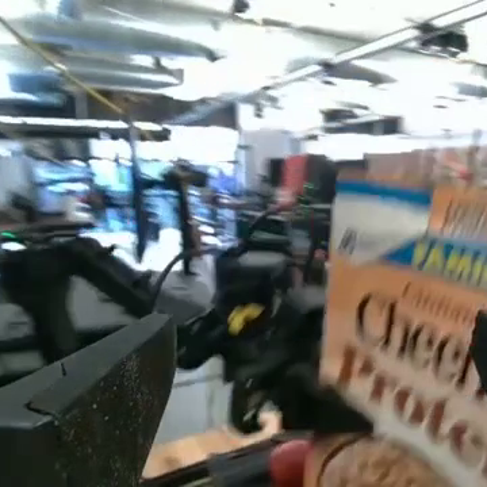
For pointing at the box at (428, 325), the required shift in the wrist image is down.
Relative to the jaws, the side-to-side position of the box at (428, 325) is 78 millimetres right.
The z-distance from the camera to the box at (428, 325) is 283 millimetres.
